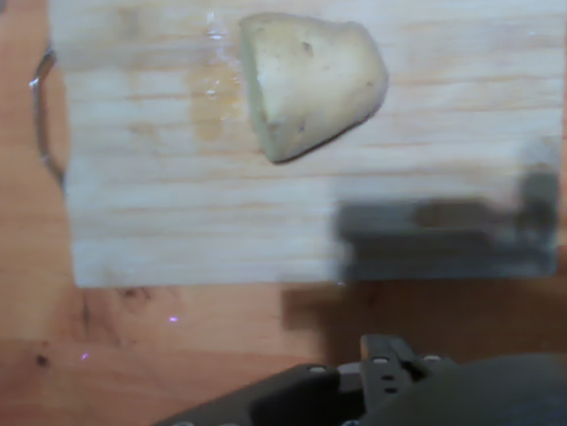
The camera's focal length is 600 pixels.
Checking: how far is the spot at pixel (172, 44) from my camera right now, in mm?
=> approximately 396 millimeters
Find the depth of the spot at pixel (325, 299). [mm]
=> approximately 434 millimeters
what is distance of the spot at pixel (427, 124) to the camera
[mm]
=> approximately 392 millimeters
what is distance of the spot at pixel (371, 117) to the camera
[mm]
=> approximately 393 millimeters
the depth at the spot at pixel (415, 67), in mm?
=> approximately 385 millimeters
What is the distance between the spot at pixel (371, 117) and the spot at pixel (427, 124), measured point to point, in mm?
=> approximately 36 millimeters
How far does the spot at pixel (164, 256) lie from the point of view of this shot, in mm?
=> approximately 426 millimeters
